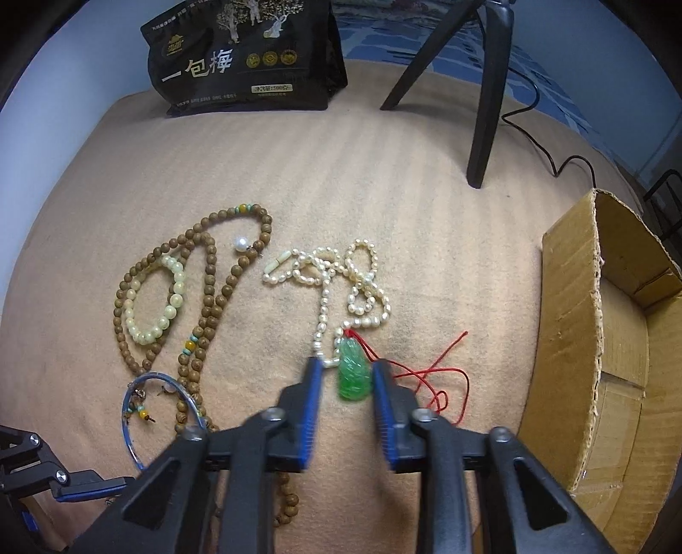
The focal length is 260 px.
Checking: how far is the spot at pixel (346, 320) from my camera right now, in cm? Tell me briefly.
The depth of the spot at pixel (346, 320) is 13.1 cm.
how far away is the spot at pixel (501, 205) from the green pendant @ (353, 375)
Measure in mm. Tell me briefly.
The Euclidean distance from the green pendant @ (353, 375) to the spot at pixel (501, 205) measures 157 mm.
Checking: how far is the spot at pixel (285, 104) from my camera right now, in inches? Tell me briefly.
Looking through the camera, the spot at pixel (285, 104) is about 7.9 in away.
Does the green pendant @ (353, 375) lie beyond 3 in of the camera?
Yes
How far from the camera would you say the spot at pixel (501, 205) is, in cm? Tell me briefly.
Relative to the camera, the spot at pixel (501, 205) sits at a depth of 15.9 cm.
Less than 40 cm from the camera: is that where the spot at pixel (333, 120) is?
Yes
